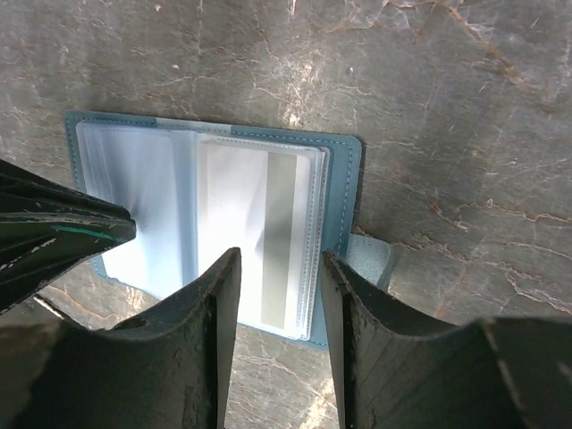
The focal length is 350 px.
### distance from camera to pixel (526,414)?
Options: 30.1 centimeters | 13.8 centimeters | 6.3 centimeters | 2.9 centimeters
2.9 centimeters

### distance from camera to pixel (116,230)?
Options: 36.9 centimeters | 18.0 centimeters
18.0 centimeters

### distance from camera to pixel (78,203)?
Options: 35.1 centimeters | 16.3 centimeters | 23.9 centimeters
16.3 centimeters

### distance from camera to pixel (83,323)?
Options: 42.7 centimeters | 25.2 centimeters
25.2 centimeters

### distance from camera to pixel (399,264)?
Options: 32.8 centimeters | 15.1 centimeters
15.1 centimeters

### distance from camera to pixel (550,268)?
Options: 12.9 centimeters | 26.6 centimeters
12.9 centimeters

